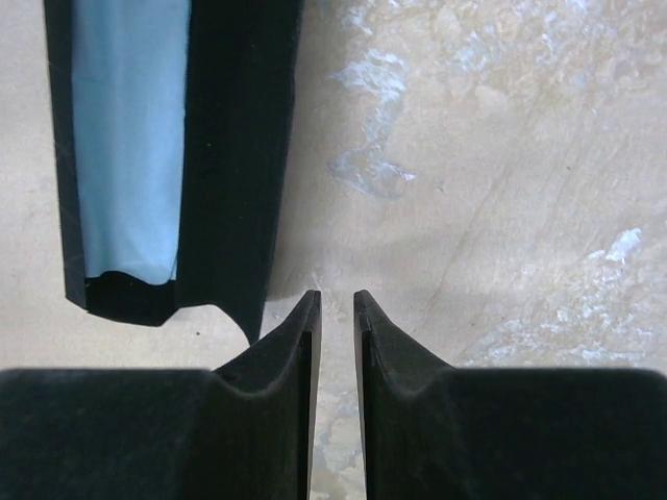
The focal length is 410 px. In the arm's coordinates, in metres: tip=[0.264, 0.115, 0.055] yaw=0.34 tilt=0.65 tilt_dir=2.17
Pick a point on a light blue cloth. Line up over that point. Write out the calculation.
Light blue cloth: pixel (130, 42)
Where the gripper would land: (356, 264)
Gap right in the image ≈ -0.096 m
Gap up in the image ≈ 0.098 m
Image right, in the arm's axes = (cos(yaw), sin(yaw)) = (cos(0.34), sin(0.34)) = (0.943, 0.333)
Image up, in the arm's axes = (-sin(yaw), cos(yaw)) = (-0.333, 0.943)
Move = gap right × image right + gap up × image up = -0.096 × (0.943, 0.333) + 0.098 × (-0.333, 0.943) = (-0.123, 0.060) m
Target = tip + move = (0.264, 0.115) + (-0.123, 0.060) = (0.141, 0.175) m
Distance to move = √((-0.123)² + 0.060²) = 0.137 m
Already lined up (within 0.02 m)? 0.137 ≥ 0.02, so no
